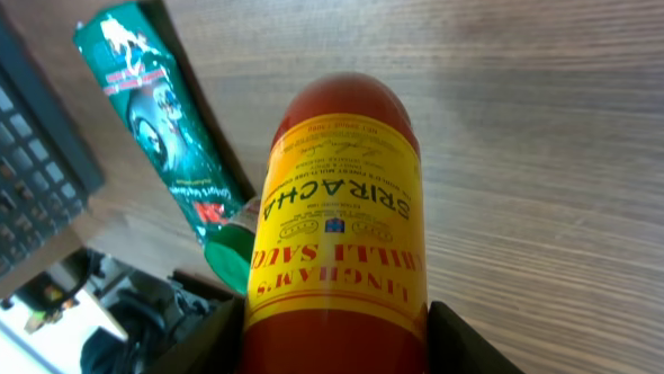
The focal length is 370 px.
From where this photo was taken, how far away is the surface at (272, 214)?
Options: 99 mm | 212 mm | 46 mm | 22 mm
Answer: 99 mm
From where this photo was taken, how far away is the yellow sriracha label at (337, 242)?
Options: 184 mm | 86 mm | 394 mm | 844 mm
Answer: 86 mm
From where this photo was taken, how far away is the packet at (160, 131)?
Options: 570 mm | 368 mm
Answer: 368 mm
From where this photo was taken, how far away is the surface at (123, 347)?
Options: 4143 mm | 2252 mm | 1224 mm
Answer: 2252 mm
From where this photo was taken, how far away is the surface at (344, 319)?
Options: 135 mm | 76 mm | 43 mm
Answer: 76 mm
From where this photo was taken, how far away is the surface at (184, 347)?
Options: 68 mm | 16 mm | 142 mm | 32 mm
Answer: 68 mm
